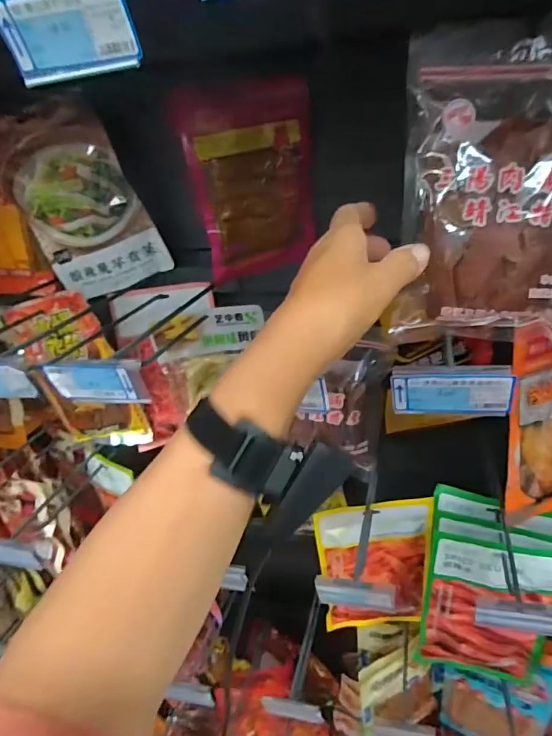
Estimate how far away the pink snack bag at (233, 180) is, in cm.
57.9
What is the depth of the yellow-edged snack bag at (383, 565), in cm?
67.0
